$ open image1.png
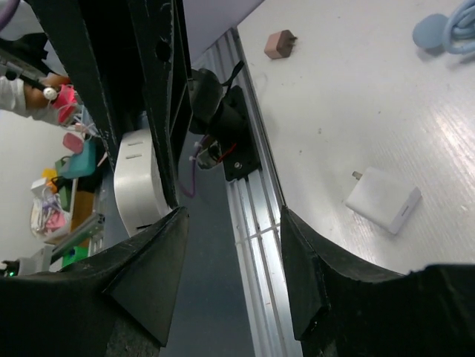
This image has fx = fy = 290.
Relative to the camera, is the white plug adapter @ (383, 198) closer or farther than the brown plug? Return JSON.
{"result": "closer"}
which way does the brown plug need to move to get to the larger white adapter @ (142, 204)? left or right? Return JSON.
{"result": "left"}
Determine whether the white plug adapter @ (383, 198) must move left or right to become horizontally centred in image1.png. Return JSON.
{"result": "left"}
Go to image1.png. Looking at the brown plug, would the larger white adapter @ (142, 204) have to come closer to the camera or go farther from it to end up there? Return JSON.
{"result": "farther"}
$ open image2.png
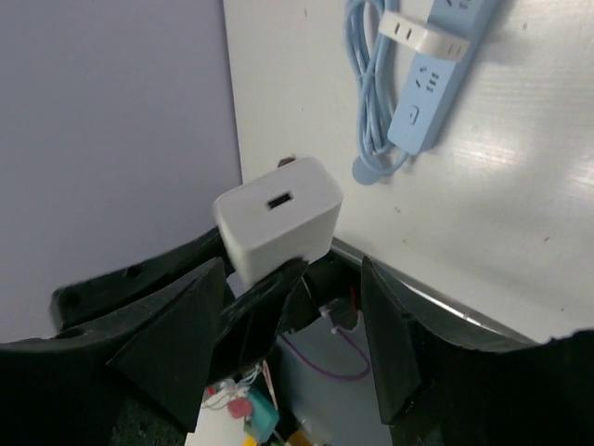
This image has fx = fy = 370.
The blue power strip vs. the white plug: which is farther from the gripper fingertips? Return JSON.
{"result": "blue power strip"}
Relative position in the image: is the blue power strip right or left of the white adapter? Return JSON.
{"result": "right"}
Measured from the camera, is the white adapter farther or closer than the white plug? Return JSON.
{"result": "closer"}
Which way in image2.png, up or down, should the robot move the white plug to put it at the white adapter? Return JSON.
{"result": "down"}
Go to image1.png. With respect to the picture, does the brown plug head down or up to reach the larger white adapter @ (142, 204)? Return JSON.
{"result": "down"}
